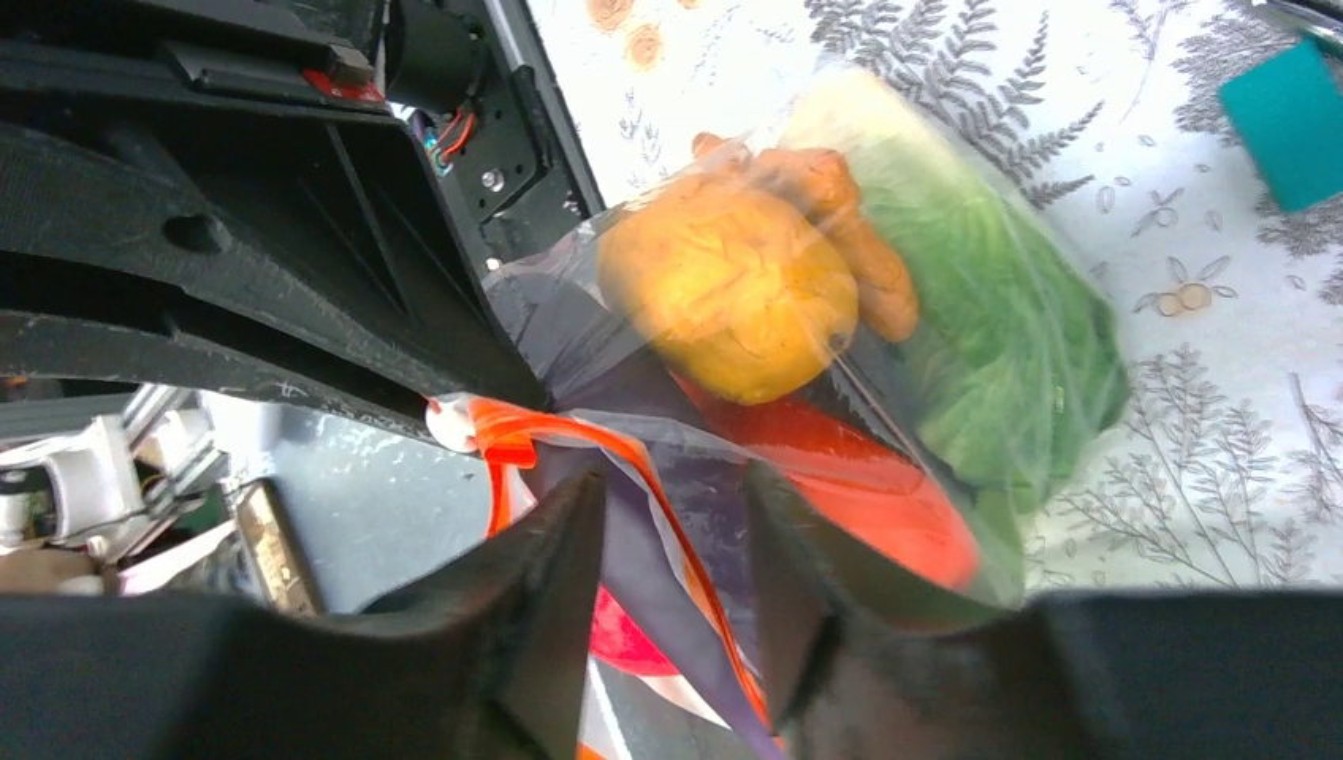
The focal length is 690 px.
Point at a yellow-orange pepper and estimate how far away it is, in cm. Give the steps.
Position in the image: (730, 292)
Endpoints: (641, 198), (821, 370)
Size in pixels = sqrt((821 - 641)**2 + (370 - 198)**2) = 249 px
True size ~ 6.9 cm
Distance from the camera = focal length * true size / size in pixels = 690 * 6.9 / 249 = 19.1 cm
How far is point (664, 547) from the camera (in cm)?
16.4
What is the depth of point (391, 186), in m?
0.17
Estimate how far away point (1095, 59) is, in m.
0.26
